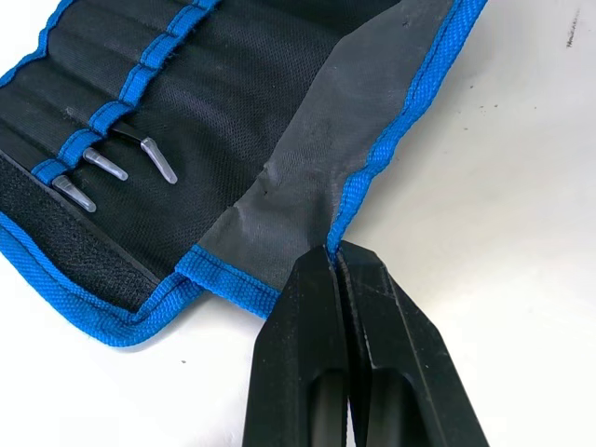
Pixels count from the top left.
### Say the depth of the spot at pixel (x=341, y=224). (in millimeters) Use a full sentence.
From the viewpoint of this photo, the spot at pixel (x=341, y=224) is 97mm away.

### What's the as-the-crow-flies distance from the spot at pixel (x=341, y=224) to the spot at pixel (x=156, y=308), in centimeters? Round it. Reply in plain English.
Straight-line distance, the spot at pixel (x=341, y=224) to the spot at pixel (x=156, y=308): 7cm.

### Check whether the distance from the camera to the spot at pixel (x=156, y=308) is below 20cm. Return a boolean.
true

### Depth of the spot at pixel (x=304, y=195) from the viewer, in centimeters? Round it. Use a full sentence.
The spot at pixel (x=304, y=195) appears at a camera distance of 12cm.

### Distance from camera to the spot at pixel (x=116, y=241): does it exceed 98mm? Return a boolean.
true

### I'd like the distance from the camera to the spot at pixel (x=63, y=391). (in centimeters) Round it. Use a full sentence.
The camera is separated from the spot at pixel (x=63, y=391) by 12cm.

